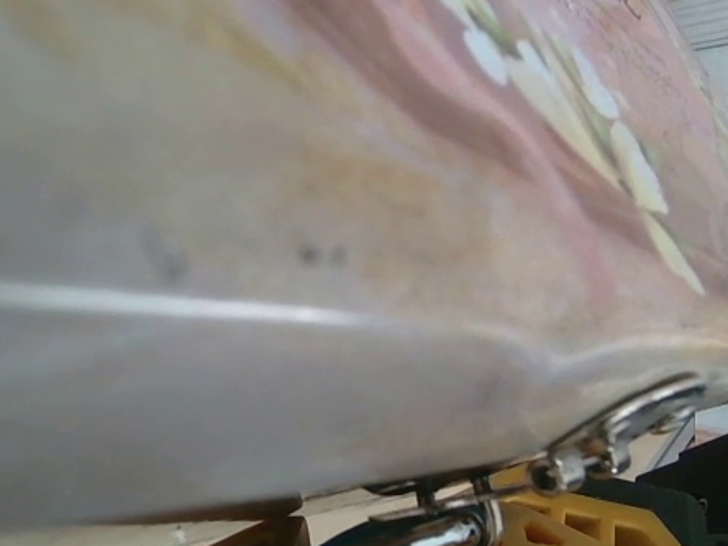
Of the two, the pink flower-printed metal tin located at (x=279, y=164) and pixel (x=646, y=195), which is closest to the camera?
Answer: the pink flower-printed metal tin located at (x=279, y=164)
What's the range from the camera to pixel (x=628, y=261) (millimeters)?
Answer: roughly 73 mm
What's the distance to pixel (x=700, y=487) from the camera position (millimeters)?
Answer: roughly 158 mm
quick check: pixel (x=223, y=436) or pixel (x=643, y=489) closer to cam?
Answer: pixel (x=223, y=436)
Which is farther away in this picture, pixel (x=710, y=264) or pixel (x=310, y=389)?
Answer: pixel (x=710, y=264)
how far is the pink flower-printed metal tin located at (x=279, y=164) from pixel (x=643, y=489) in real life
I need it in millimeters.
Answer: roughly 135 mm
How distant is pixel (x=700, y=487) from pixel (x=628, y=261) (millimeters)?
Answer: roughly 116 mm
